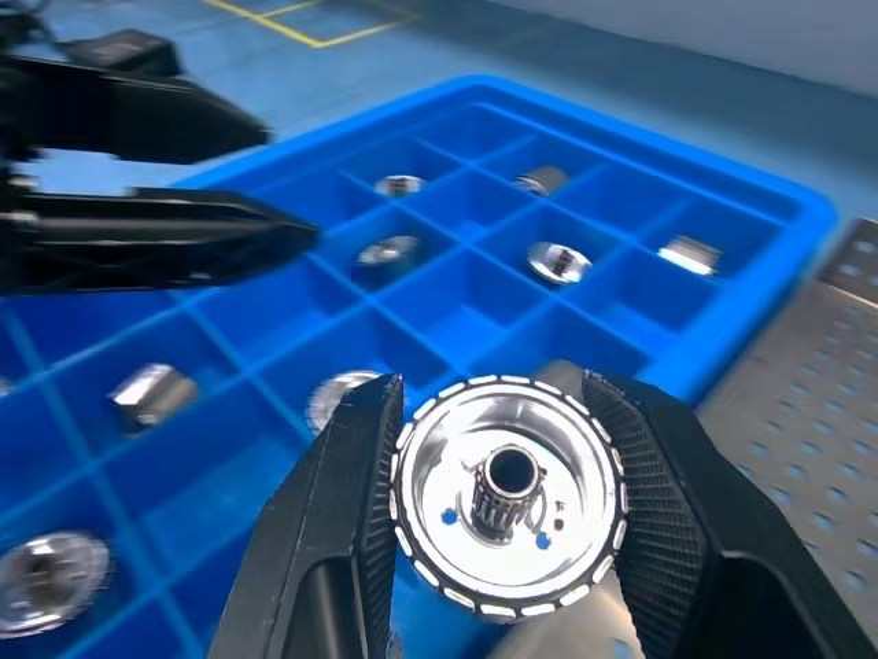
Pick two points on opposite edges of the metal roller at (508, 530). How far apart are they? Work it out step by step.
Real span ≈ 3.8 cm
Endpoints: (508, 378), (508, 621)
Apparent span = 621 - 378 = 243 px
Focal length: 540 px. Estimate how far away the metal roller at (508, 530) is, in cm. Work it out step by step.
Distance from the camera = focal length × real span / apparent span = 540 × 3.8 / 243 = 8.4 cm
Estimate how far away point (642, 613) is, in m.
0.077
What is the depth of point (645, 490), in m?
0.078
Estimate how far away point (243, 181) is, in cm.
27.7
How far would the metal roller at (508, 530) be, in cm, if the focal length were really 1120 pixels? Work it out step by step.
Distance from the camera = focal length × real span / apparent span = 1120 × 3.8 / 243 = 17.5 cm
